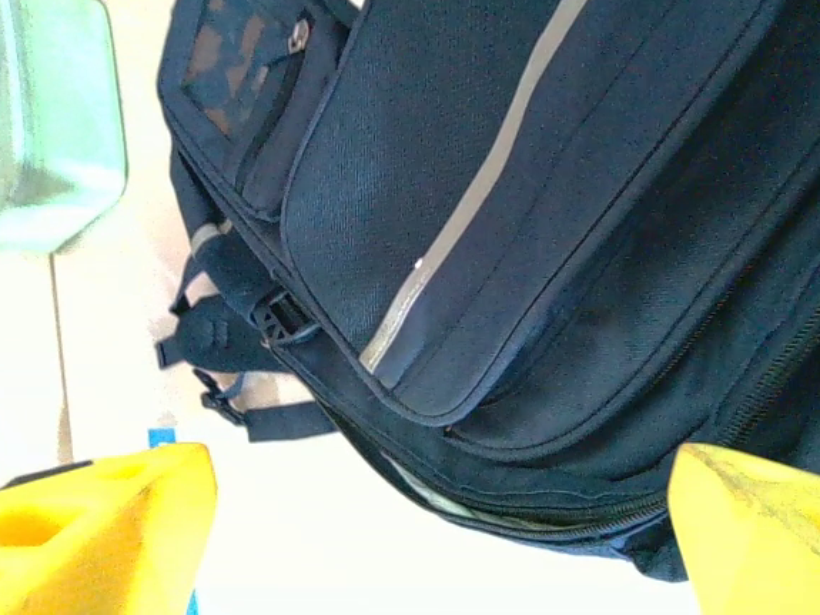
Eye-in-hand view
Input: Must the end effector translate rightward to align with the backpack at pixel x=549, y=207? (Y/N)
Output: Y
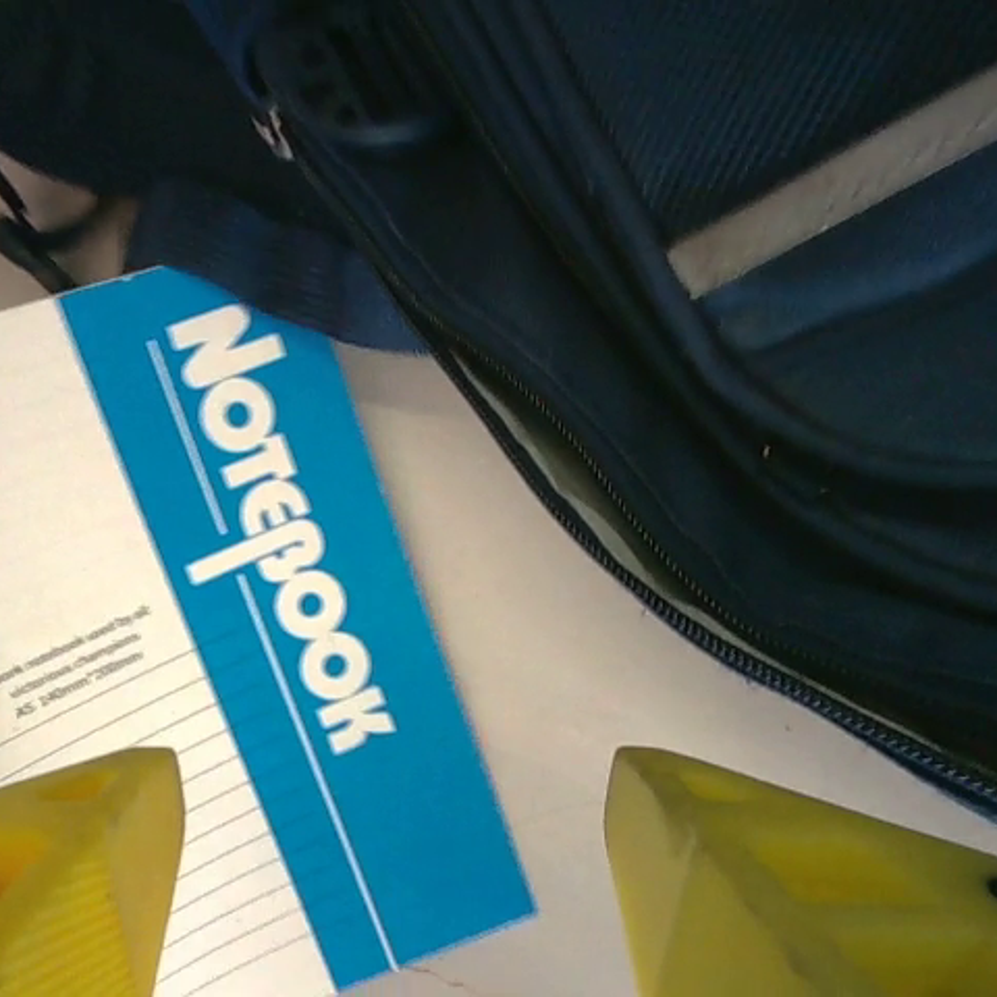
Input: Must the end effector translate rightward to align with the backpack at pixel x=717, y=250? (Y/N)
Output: Y
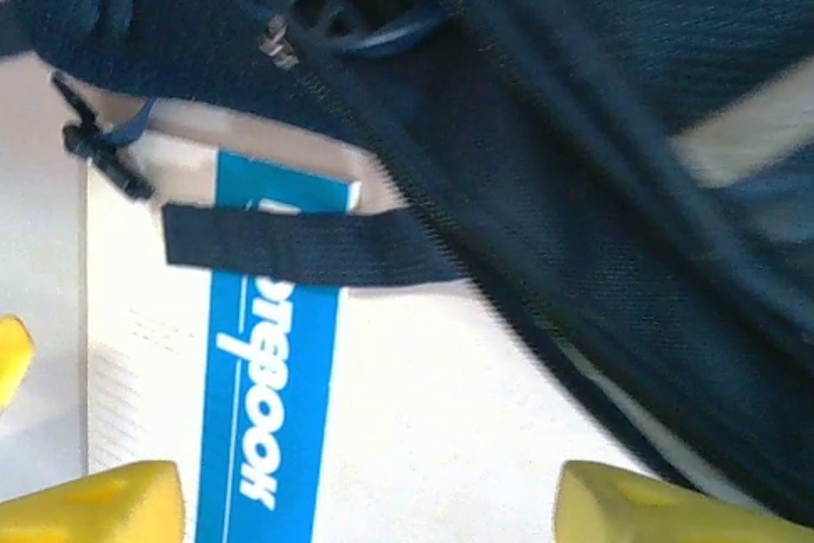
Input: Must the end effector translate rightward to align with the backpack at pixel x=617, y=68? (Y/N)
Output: Y
